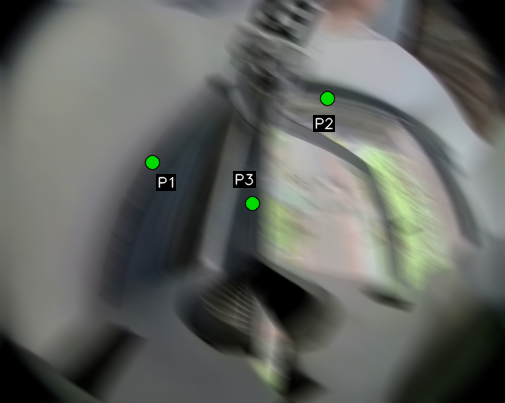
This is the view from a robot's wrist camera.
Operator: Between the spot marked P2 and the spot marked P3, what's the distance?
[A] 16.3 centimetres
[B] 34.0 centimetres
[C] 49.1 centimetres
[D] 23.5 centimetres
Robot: C
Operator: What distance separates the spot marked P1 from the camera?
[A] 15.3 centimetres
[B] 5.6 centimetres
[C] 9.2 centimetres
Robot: A
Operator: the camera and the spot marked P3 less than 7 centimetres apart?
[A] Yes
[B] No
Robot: B
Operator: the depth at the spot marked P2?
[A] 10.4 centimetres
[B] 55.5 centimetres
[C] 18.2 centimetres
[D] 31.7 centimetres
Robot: D
